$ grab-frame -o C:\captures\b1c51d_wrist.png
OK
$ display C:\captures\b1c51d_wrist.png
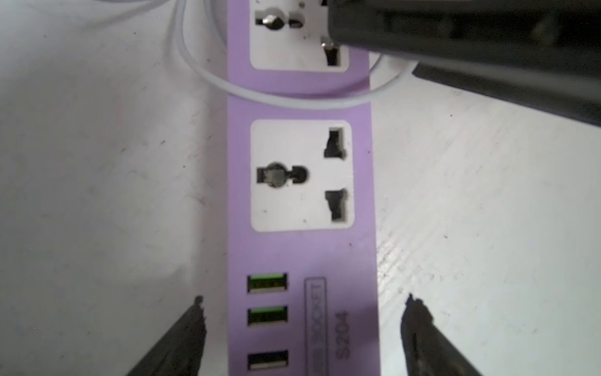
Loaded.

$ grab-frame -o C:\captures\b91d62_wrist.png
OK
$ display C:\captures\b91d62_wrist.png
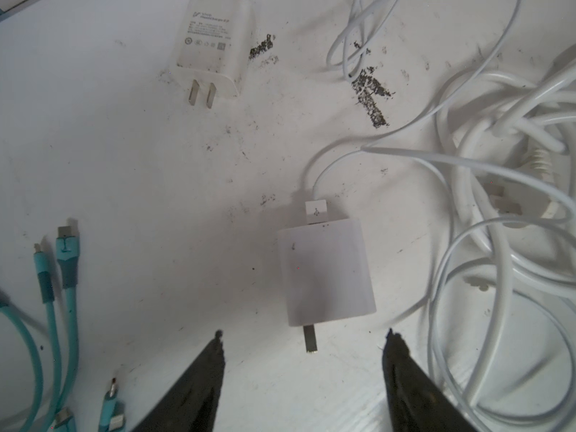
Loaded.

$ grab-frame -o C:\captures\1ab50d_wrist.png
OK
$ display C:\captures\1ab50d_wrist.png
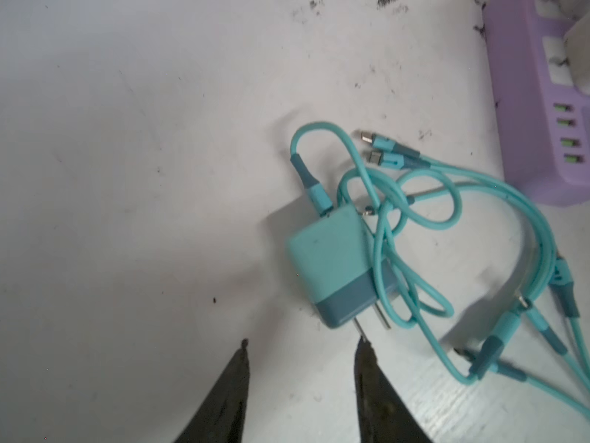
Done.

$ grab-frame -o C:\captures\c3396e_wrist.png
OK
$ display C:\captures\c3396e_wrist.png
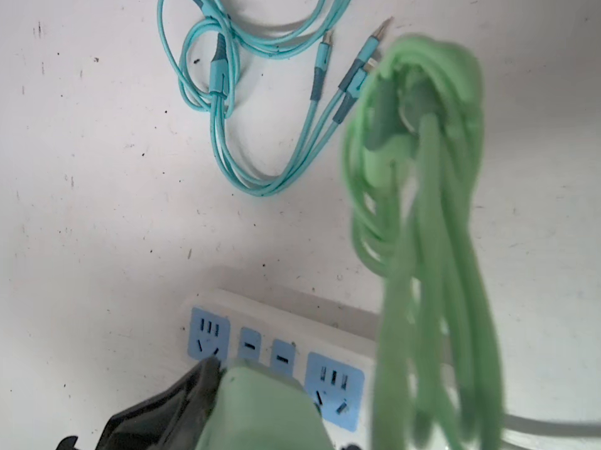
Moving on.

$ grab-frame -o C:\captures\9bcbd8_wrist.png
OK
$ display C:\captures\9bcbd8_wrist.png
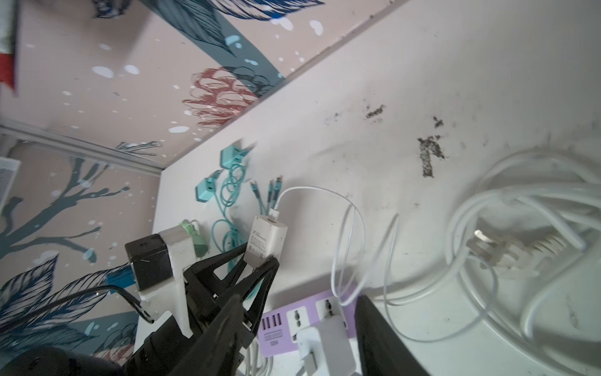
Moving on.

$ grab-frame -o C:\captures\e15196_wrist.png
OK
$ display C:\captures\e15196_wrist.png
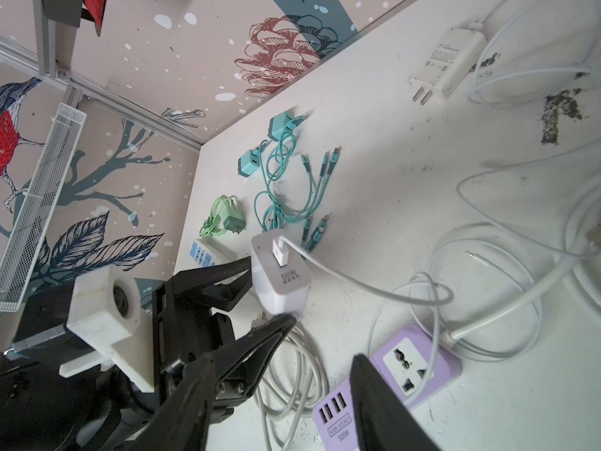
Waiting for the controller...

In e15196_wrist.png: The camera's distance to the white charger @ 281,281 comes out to 162 mm.
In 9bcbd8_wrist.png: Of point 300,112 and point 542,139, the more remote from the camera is point 300,112.
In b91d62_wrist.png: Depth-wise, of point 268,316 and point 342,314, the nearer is point 342,314.
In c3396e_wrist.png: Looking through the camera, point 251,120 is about 293 mm away.
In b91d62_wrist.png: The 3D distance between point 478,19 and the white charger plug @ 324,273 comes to 220 mm.
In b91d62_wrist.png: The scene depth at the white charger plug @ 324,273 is 136 mm.
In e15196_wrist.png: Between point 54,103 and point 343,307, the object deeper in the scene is point 54,103.
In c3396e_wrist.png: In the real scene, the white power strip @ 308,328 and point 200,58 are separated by 200 mm, point to point.
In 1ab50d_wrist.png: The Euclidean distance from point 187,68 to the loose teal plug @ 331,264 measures 154 mm.
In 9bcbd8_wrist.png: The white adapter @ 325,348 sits 190 mm from the camera.
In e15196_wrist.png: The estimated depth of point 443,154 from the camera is 290 mm.
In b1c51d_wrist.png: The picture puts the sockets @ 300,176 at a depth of 87 mm.
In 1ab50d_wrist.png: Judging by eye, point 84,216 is 141 mm from the camera.
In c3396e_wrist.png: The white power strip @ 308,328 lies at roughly 259 mm from the camera.
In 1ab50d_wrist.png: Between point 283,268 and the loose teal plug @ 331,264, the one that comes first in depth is the loose teal plug @ 331,264.
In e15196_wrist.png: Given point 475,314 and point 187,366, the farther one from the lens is point 475,314.
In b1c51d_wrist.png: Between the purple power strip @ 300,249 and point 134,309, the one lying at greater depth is point 134,309.
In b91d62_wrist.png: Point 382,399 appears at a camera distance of 147 mm.
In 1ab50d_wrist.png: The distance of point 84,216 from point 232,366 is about 122 mm.
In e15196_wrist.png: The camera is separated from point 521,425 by 205 mm.
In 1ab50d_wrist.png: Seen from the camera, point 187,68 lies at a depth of 166 mm.
